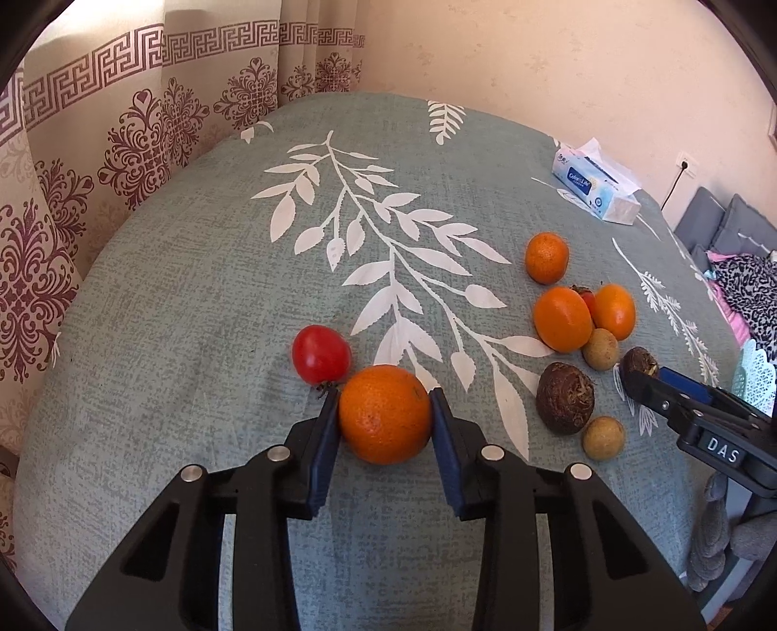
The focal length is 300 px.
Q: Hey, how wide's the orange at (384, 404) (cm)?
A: ~3 centimeters
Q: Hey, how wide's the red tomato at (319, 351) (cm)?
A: ~3 centimeters
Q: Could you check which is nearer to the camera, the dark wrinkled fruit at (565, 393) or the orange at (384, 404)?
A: the orange
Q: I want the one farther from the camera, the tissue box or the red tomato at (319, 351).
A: the tissue box
